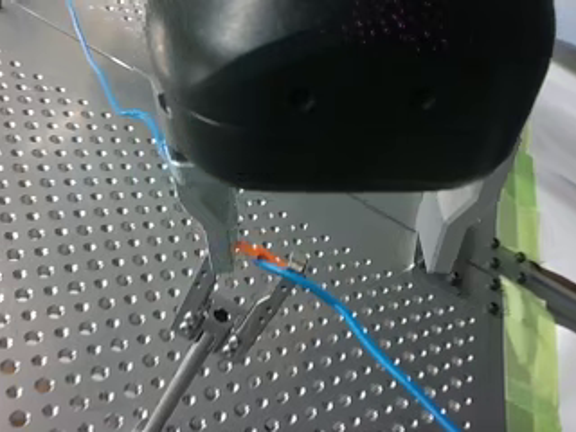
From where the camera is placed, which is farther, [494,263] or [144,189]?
[494,263]

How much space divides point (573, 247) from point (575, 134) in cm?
32.6

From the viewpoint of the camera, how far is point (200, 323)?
20.6 centimetres

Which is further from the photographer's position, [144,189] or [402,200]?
[402,200]

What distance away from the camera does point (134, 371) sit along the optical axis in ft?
1.001

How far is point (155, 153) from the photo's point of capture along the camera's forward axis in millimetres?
433

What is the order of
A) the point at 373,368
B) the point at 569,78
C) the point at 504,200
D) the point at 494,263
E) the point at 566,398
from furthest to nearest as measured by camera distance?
the point at 569,78, the point at 504,200, the point at 494,263, the point at 566,398, the point at 373,368

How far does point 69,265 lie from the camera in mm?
335

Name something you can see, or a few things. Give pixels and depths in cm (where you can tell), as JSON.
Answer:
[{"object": "blue cable", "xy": [353, 324]}, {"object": "fork clip", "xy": [218, 312], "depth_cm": 20.9}]

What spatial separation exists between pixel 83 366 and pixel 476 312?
31.5cm

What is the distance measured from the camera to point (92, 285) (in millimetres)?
331

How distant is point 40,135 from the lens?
39.4 cm

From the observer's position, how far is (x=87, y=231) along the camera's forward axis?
36.0cm

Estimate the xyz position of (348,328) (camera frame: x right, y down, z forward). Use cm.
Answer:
(4.3, 8.1, 39.0)

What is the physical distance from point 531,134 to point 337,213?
0.427 m

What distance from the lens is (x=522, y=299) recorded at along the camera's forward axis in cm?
49.0

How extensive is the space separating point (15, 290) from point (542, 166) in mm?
627

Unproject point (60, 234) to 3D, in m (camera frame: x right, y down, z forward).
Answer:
(-0.146, 0.012, 0.351)
